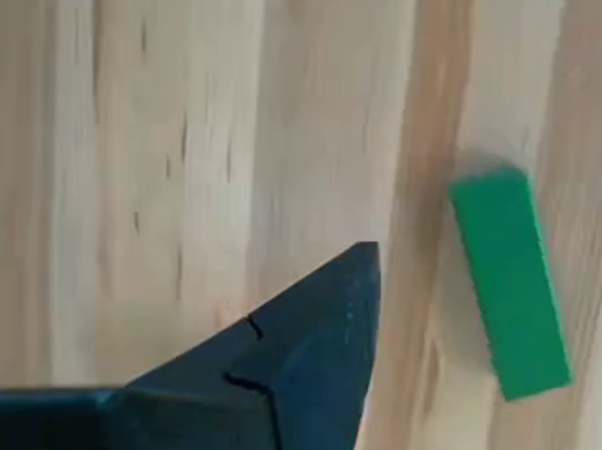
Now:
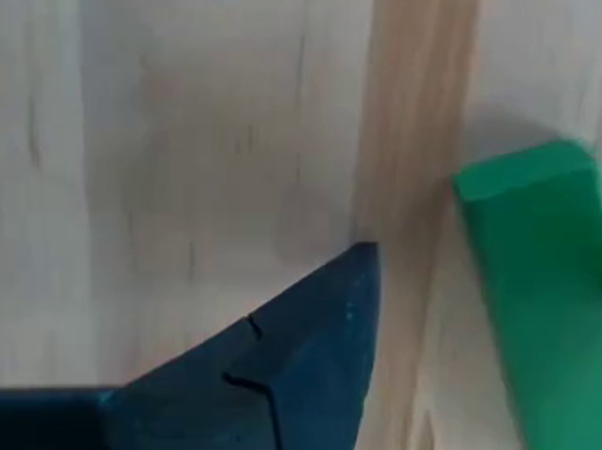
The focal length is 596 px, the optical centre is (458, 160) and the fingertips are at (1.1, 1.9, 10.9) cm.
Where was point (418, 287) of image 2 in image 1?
[427, 259]
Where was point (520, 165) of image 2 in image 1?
[489, 182]
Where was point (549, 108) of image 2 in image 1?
[506, 150]
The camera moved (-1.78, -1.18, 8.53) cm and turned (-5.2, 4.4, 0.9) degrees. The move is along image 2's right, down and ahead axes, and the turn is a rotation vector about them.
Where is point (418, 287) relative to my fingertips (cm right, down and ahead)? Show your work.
In image 1: (427, 259)
Lens distortion: small
Corrected for the turn = (427, 259) rotated by (5.2, -4.4, -0.9) degrees = (383, 205)
Parallax in y = 205 - 287 = -82 px
Pixels from centre = 205 - 160 = 45 px
Depth = (focal length × move down - pixels from centre × move ahead) / parallax = (596 × (-1.18) - 45 × 8.53) / (-82) = (-703.28 - 383.85) / (-82) = -1087.13 / (-82) = 13.3 cm
Right of the camera = (x - centre x) × depth / focal length = (418 - 458) × 13.3 / 596 = -0.9 cm
Down from the camera = (y - centre y) × depth / focal length = (287 - 160) × 13.3 / 596 = 2.8 cm
Offset = (right, down, depth) - fingertips = (-0.9, 2.8, 13.3) - (1.1, 1.9, 10.9) = (-2.0, 0.9, 2.4) cm
Between the fingers? no
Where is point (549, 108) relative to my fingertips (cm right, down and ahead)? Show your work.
In image 1: (506, 150)
Lens distortion: small
Corrected for the turn = (506, 150) rotated by (5.2, -4.4, -0.9) degrees = (460, 95)
Parallax in x = 460 - 549 = -89 px
Pixels from centre = 460 - 458 = 2 px
Depth = (focal length × move right - pixels from centre × move ahead) / parallax = (596 × (-1.78) - 2 × 8.53) / (-89) = (-1060.88 - 17.06) / (-89) = -1077.94 / (-89) = 12.1 cm
Right of the camera = (x - centre x) × depth / focal length = (549 - 458) × 12.1 / 596 = 1.8 cm
Down from the camera = (y - centre y) × depth / focal length = (108 - 160) × 12.1 / 596 = -1.1 cm
Offset = (right, down, depth) - fingertips = (1.8, -1.1, 12.1) - (1.1, 1.9, 10.9) = (0.7, -3.0, 1.2) cm
Between the fingers? no
